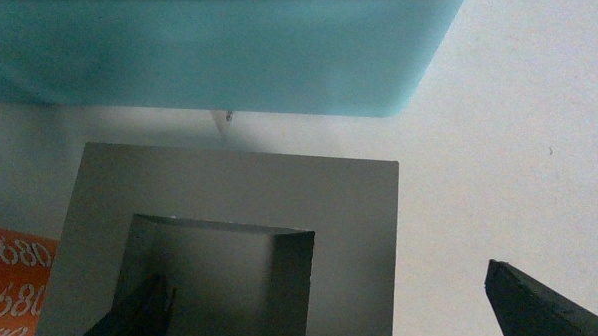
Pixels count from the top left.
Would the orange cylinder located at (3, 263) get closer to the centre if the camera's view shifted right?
no
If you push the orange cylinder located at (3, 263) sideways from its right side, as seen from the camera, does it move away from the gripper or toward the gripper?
away from the gripper
